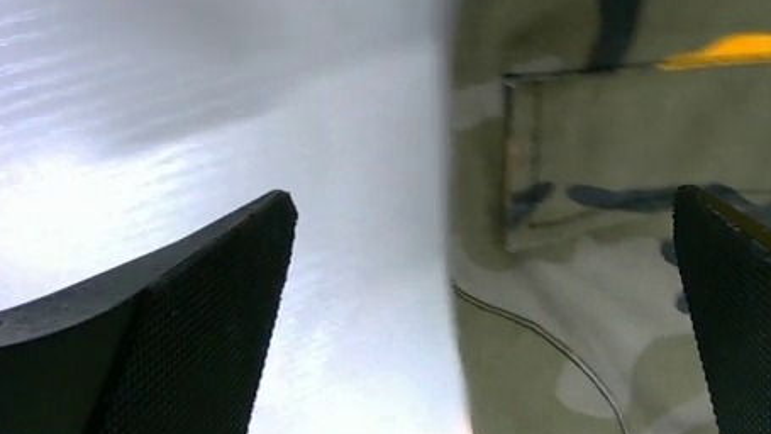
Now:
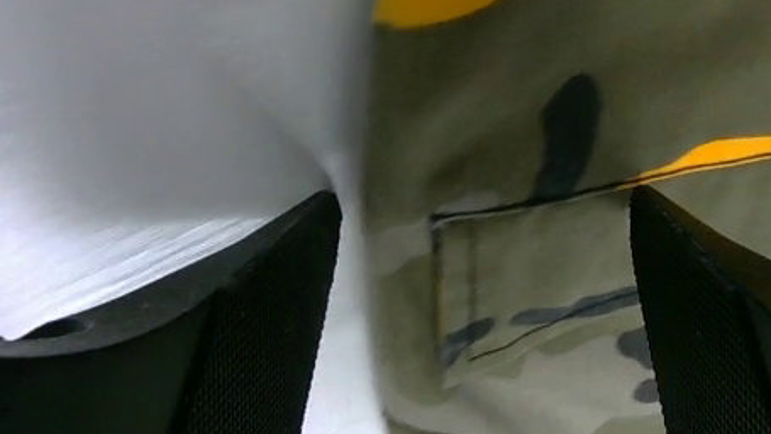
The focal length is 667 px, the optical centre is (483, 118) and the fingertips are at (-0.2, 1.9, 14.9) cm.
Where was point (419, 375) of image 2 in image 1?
[486, 234]
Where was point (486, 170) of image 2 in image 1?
[551, 37]
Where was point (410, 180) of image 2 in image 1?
[491, 41]
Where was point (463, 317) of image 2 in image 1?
[527, 176]
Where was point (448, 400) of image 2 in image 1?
[509, 270]
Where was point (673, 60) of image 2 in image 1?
out of view
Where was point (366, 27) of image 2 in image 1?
out of view
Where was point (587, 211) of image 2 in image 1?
[633, 86]
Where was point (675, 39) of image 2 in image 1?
out of view
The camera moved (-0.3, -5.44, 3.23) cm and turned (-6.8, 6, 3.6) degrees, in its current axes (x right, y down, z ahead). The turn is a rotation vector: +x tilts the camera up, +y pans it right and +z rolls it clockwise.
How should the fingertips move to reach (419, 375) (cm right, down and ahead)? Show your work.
Match in image 1: (486, 234)
Lens distortion: small
With the camera's turn undone = (486, 234) rotated by (6.8, -6, -3.6) degrees = (421, 156)
Disparity in y = 156 - 375 = -219 px
Pixels from centre = 156 - 118 = 38 px
Depth = (focal length * move down - pixels from centre * move ahead) / disparity = (667 * (-5.44) - 38 * 3.23) / (-219) = (-3628.48 - 122.74) / (-219) = -3751.22 / (-219) = 17.1 cm
Right of the camera = (x - centre x) * depth / focal length = (419 - 483) * 17.1 / 667 = -1.6 cm
Down from the camera = (y - centre y) * depth / focal length = (375 - 118) * 17.1 / 667 = 6.6 cm
Offset = (right, down, depth) - fingertips = (-1.6, 6.6, 17.1) - (-0.2, 1.9, 14.9) = (-1.4, 4.7, 2.2) cm
Between the fingers? no
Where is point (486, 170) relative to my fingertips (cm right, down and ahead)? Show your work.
Match in image 1: (551, 37)
Lens distortion: small
With the camera's turn undone = (551, 37) rotated by (6.8, -6, -3.6) degrees = (474, -46)
Disparity in y = -46 - 170 = -216 px
Pixels from centre = -46 - 118 = -164 px
Depth = (focal length * move down - pixels from centre * move ahead) / disparity = (667 * (-5.44) - (-164) * 3.23) / (-216) = (-3628.48 - (-529.72)) / (-216) = -3098.76 / (-216) = 14.3 cm
Right of the camera = (x - centre x) * depth / focal length = (486 - 483) * 14.3 / 667 = 0.1 cm
Down from the camera = (y - centre y) * depth / focal length = (170 - 118) * 14.3 / 667 = 1.1 cm
Offset = (right, down, depth) - fingertips = (0.1, 1.1, 14.3) - (-0.2, 1.9, 14.9) = (0.3, -0.8, -0.6) cm
Between the fingers? yes
